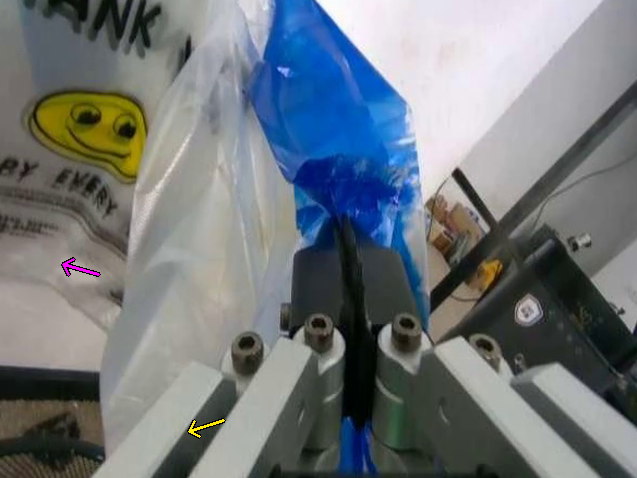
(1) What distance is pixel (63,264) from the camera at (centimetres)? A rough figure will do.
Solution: 38
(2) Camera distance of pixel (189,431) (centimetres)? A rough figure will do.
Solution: 7
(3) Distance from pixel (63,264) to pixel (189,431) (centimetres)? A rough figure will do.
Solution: 40
